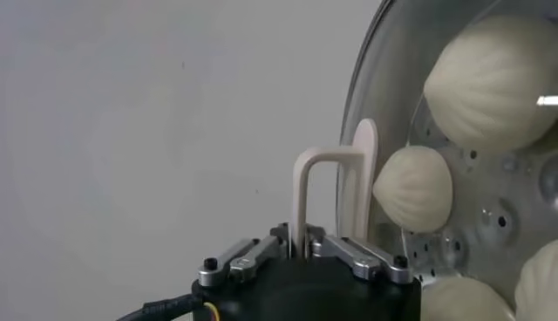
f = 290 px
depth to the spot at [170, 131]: 495 millimeters
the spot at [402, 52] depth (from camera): 236 millimeters
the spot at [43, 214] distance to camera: 514 millimeters
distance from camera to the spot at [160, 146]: 499 millimeters
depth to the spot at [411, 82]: 255 millimeters
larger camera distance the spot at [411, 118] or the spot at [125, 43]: the spot at [125, 43]
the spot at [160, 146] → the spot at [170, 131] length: 32 millimeters
